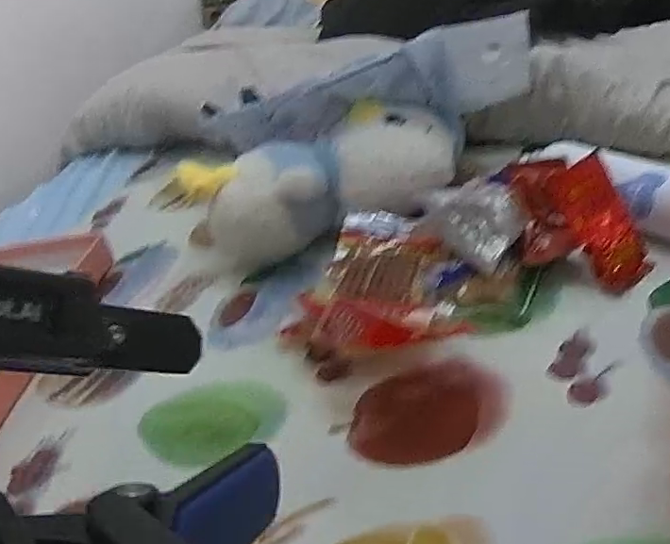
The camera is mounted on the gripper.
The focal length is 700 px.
Prompt: Is it the case that pixel (x=337, y=389) is closer to the camera than pixel (x=513, y=77)?
Response: Yes

Prompt: How far is pixel (x=198, y=3) from where the picture was taken, in m?
Response: Around 1.962 m

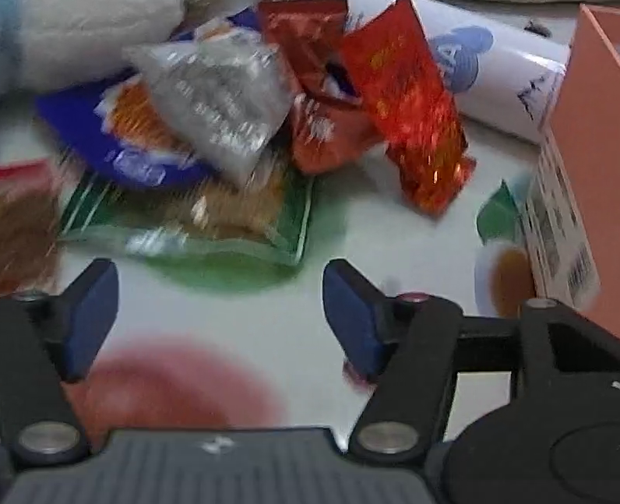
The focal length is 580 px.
Prompt: How far is pixel (x=12, y=9) from where the picture was taken, in m?
Response: Around 0.270 m

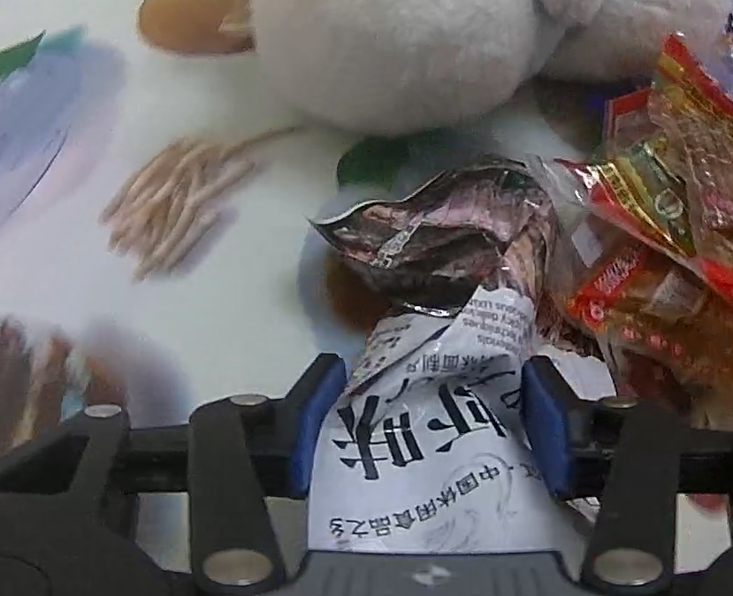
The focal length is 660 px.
Prompt: How far is pixel (x=119, y=317) from where the picture was taken, in m?
Response: Around 0.187 m

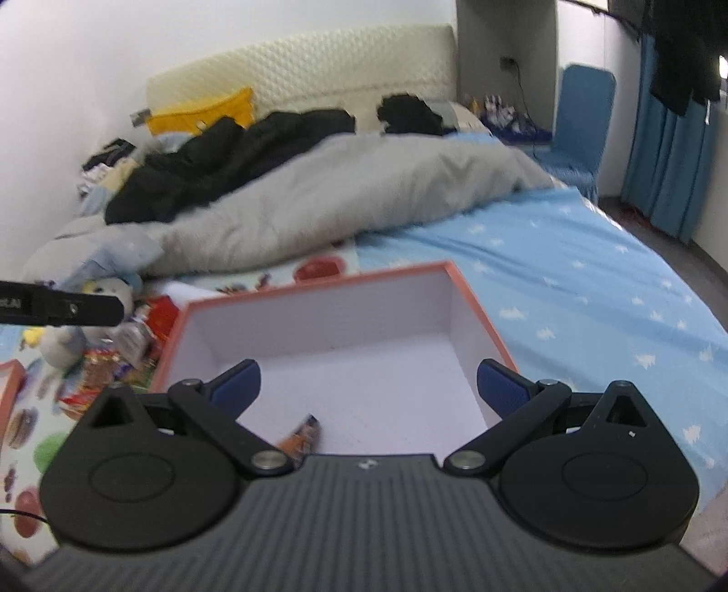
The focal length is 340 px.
Prompt: How far is pixel (x=298, y=86) from where the picture was taken, in m?
Response: Around 1.587 m

